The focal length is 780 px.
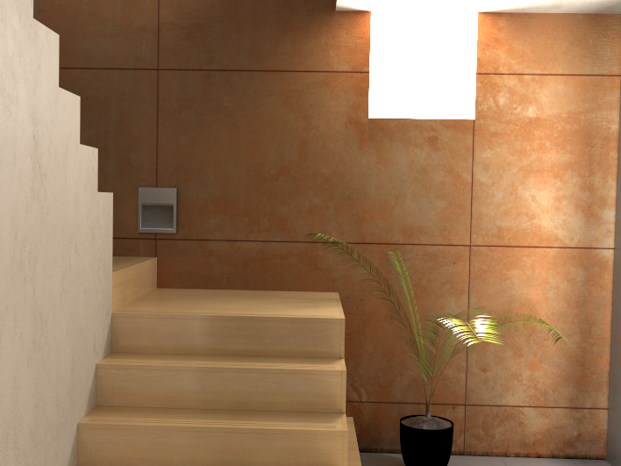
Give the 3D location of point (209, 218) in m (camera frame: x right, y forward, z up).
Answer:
(-0.58, 4.47, 0.09)

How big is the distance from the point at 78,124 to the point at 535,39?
2693 mm

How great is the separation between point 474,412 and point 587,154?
160 cm

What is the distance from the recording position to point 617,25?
14.5ft

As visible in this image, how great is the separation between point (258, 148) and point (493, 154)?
1335 mm

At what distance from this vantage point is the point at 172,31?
14.5 feet

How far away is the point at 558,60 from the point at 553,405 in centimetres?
196

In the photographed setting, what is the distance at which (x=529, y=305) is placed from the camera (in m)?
4.48

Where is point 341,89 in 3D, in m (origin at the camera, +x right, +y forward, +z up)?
(0.18, 4.43, 0.82)

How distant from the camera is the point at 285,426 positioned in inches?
119

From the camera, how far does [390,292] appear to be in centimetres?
411

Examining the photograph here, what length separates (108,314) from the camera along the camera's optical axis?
11.2 feet

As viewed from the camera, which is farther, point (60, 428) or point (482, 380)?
point (482, 380)

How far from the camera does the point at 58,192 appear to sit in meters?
2.71

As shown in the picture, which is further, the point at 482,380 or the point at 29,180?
the point at 482,380

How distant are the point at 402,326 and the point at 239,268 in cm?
99

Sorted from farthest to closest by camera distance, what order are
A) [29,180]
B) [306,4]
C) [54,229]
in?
1. [306,4]
2. [54,229]
3. [29,180]

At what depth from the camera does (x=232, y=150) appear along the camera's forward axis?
4.45 metres

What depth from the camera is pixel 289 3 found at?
4.41 m

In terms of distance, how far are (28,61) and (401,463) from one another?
299 cm

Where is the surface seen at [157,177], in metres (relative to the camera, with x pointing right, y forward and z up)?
(-0.88, 4.46, 0.32)

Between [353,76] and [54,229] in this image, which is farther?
[353,76]

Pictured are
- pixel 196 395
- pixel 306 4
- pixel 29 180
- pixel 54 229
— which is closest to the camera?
pixel 29 180
